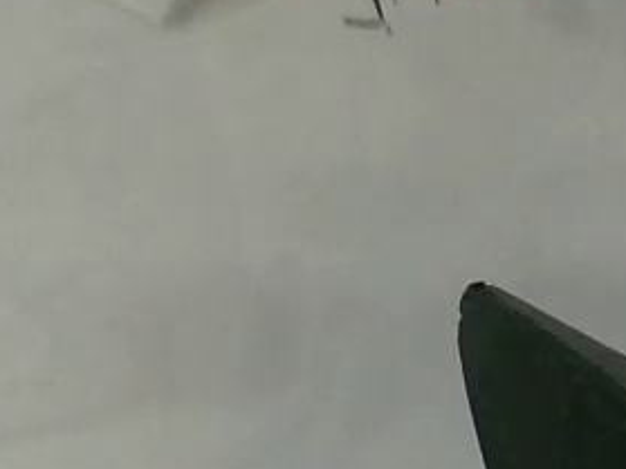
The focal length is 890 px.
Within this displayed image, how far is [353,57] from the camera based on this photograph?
0.28m

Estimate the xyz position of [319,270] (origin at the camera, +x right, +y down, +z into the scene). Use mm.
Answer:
(1, 12, 293)

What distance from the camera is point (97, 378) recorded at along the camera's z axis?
31.9 centimetres

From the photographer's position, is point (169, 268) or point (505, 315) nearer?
point (505, 315)

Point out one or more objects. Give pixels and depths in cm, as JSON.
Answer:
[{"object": "cloth", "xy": [149, 234], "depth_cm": 30.6}]

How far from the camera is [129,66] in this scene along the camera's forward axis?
299 millimetres

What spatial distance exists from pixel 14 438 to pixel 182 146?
0.438 ft

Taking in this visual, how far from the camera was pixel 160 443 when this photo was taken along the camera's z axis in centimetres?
31.7

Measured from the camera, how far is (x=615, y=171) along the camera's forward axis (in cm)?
26.8

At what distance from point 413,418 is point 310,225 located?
7.1 centimetres

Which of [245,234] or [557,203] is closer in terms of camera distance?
[557,203]

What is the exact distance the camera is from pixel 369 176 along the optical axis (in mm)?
285

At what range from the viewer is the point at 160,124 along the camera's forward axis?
299 mm

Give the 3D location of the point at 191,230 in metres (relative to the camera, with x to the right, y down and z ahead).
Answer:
(-0.042, -0.002, 0.302)

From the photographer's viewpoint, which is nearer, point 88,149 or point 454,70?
point 454,70

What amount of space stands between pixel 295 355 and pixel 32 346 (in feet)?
0.33

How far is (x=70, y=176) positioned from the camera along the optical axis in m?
0.31

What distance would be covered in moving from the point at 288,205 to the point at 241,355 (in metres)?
0.06
